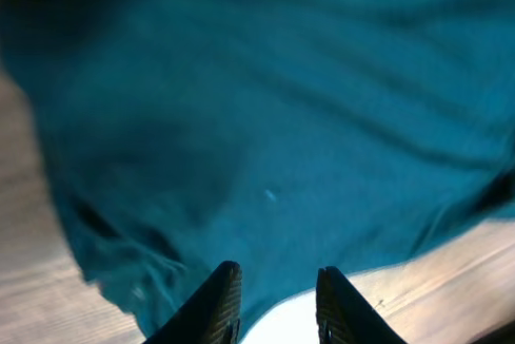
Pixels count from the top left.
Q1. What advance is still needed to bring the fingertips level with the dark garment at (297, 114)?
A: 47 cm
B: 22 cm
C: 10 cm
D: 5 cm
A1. C

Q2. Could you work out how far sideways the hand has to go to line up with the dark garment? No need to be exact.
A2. Right by 1 cm

